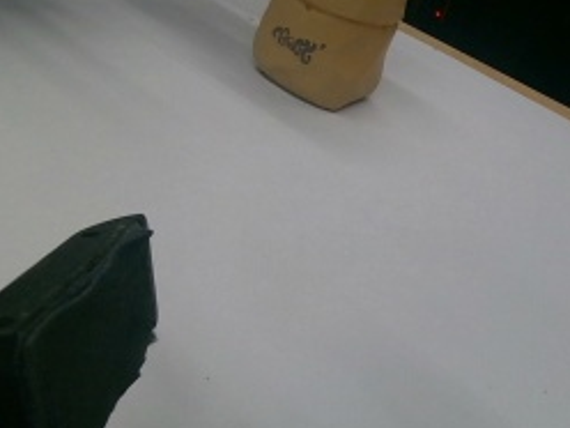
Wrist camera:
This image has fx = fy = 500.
- Work out whether the spot at (566, 330) or the spot at (249, 79) is the more distant one.
- The spot at (249, 79).
- At what distance from the camera does the spot at (428, 263) appear? Round it.
- 22 cm.
- Which is nearer to the camera, would you say: the spot at (343, 146) or the spot at (143, 242)?
- The spot at (143, 242).
- distance from the spot at (237, 109) to the spot at (343, 146)? Round it.
- 6 cm.
- What depth does the camera see the spot at (237, 109) at? Round it.
- 29 cm.
- For this image, determine the depth of the spot at (67, 327). Round it.
- 6 cm.
- Taking depth into account, what's the distance between the spot at (566, 330) and the spot at (249, 79)? Round it.
- 23 cm.
- Now find how far the spot at (143, 242) is from the spot at (67, 327). Round it.
- 2 cm.
